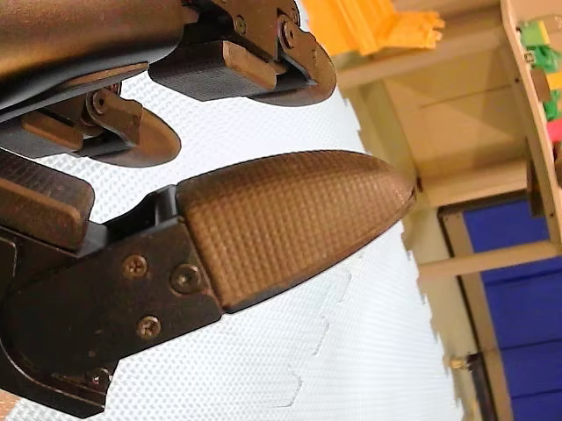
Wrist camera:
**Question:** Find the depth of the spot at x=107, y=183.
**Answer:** Close to 0.26 m.

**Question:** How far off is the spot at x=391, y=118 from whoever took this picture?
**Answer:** It's 2.15 m away.

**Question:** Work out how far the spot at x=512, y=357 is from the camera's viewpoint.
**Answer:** Roughly 2.58 m.

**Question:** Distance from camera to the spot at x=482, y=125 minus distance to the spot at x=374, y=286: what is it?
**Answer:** By about 1.58 m.

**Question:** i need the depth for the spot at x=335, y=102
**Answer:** Estimated at 0.49 m.

